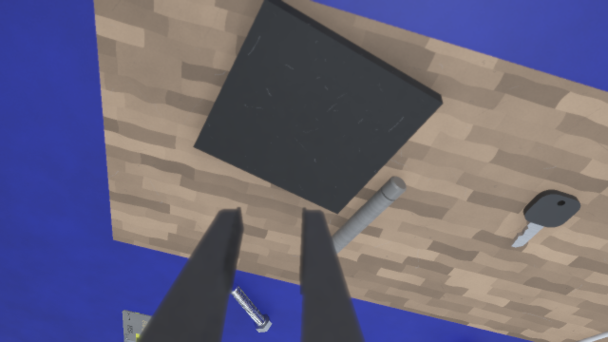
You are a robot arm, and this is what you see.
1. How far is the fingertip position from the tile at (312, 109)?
Around 10.8 centimeters
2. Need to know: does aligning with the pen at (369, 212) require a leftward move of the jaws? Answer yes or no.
No
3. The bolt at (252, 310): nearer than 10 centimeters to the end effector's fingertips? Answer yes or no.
No
